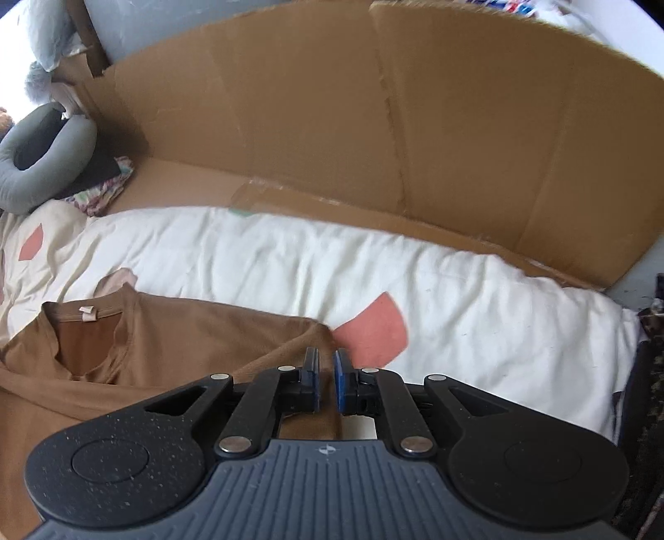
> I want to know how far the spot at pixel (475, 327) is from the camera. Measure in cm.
Looks like 21.8 centimetres.
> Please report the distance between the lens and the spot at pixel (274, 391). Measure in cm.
Somewhere near 8.2 centimetres.
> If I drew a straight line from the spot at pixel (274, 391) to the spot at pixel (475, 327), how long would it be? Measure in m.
Around 0.187 metres, point to point.
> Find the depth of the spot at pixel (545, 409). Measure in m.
Estimated at 0.171 metres.
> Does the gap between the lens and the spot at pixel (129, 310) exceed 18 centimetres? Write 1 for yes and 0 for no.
1
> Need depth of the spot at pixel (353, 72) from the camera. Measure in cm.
Looks like 20.8 centimetres.
